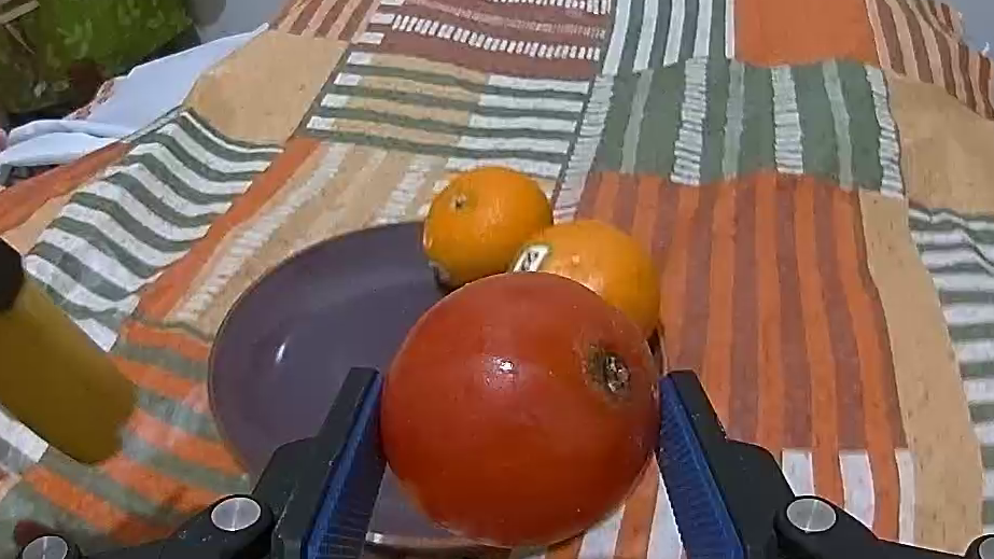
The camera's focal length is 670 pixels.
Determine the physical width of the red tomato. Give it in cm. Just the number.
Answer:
4.4
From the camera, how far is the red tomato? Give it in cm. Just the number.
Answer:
9.4
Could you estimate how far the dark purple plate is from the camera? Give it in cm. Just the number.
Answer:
31.2
